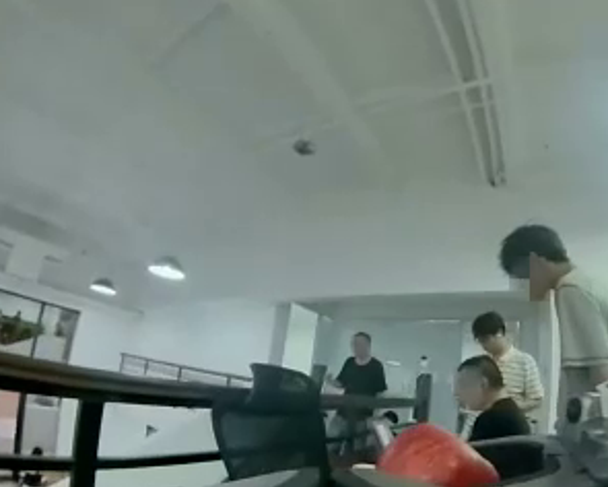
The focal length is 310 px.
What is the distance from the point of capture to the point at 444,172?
3.48 m

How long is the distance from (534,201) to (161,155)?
14.257 ft

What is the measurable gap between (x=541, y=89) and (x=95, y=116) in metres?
4.37

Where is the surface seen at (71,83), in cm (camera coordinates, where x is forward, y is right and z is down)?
(282.2, -240.5, -177.6)

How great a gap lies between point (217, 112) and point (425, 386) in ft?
11.73

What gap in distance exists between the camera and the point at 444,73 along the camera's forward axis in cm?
240.7

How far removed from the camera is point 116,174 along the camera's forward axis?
13.392 feet

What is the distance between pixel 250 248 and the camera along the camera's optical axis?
4.75 metres

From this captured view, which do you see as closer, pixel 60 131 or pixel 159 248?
pixel 60 131

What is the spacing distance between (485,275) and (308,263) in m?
2.16

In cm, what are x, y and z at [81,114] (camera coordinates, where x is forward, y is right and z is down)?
(320.5, -253.1, -158.1)

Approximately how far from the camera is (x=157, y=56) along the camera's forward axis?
266.9 cm

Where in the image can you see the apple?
(440, 459)

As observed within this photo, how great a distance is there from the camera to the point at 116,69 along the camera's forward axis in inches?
108.19

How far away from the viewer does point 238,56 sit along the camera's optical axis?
2.63 metres

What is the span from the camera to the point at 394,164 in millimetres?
3567

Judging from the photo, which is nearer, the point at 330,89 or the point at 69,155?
the point at 330,89
